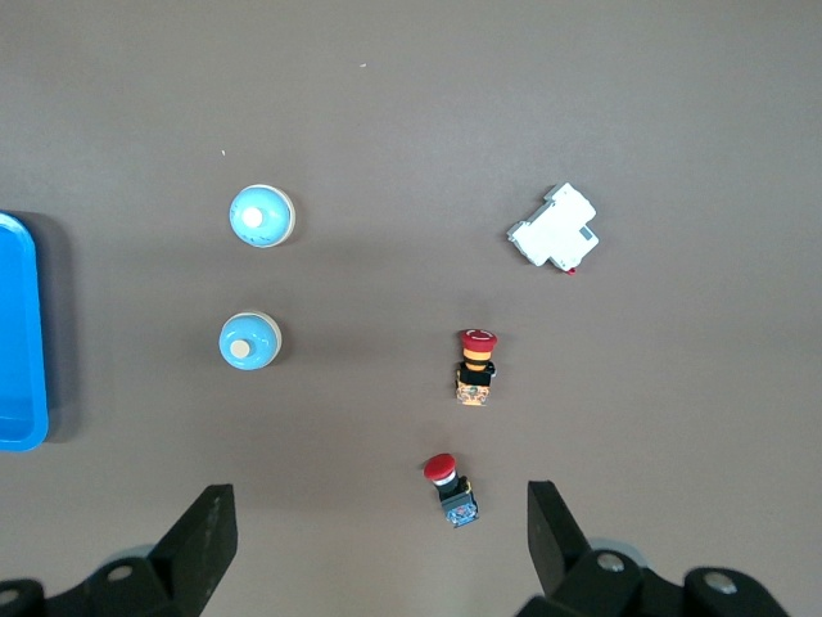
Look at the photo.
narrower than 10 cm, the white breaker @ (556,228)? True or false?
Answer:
true
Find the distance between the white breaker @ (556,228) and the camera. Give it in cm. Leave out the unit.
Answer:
48.8
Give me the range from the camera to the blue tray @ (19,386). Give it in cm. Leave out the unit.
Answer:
56.2
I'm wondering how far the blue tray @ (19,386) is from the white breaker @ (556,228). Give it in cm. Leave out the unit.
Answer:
61.8
